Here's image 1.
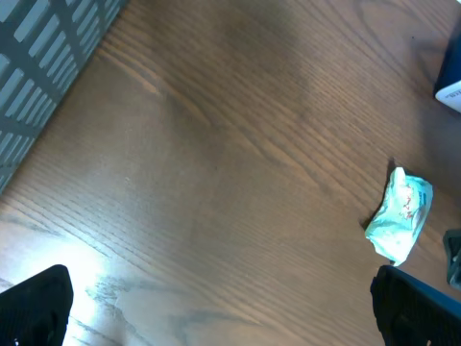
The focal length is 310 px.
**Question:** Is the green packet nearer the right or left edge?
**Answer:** right

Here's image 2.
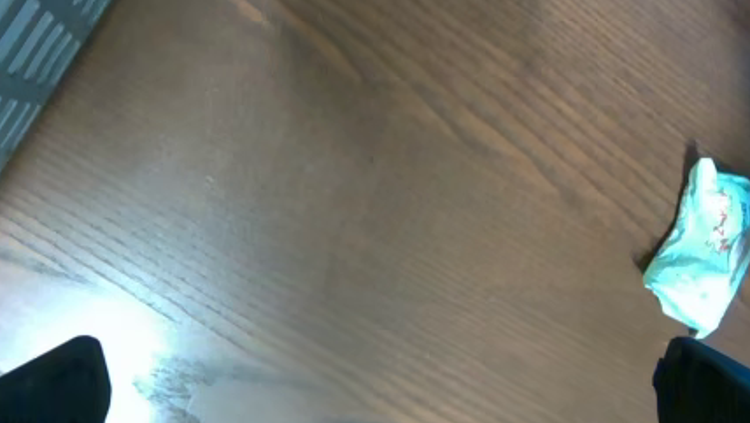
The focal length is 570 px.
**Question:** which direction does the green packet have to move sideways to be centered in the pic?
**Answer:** left

